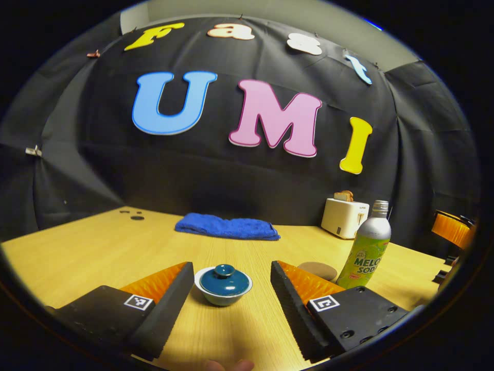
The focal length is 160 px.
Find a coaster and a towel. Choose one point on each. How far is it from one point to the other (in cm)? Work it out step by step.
Coaster: pixel (317, 270), depth ≈ 26.7 cm
Towel: pixel (226, 228), depth ≈ 51.6 cm
Gap across the image ≈ 20.2 cm
Depth gap = 51.6 − 26.7 = 24.9 cm
Distance = √(gap across the image² + depth gap²) = √(20.2² + 24.9²) = 32.1 cm
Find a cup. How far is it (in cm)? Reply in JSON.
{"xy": [223, 288], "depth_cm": 15.2}
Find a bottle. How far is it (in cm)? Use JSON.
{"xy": [365, 248], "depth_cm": 14.8}
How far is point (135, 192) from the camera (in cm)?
59.0
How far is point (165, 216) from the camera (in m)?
0.599
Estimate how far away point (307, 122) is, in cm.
55.7
